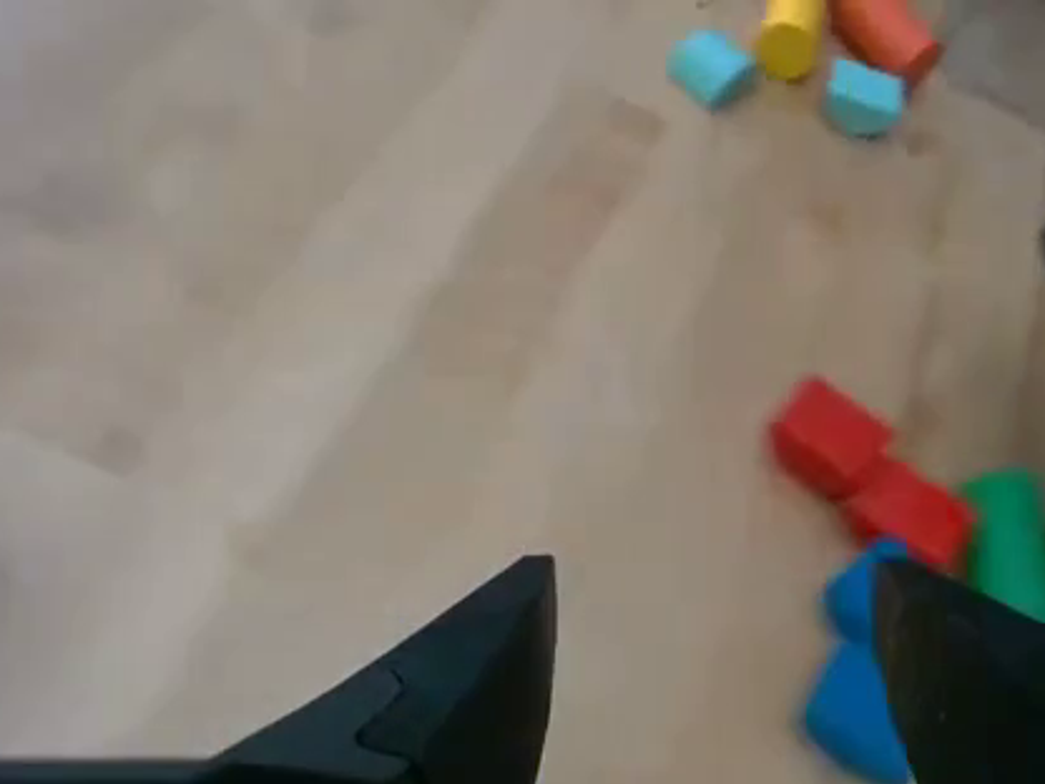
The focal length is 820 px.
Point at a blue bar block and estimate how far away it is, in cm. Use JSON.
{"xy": [852, 591], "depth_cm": 26.1}
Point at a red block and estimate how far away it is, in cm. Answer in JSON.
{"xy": [830, 435], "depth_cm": 28.7}
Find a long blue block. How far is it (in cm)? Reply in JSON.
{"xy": [852, 729], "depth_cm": 24.0}
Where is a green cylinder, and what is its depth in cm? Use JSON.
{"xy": [1013, 566], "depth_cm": 27.5}
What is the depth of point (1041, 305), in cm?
37.6
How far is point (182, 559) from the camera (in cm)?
23.3
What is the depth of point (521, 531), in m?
0.264
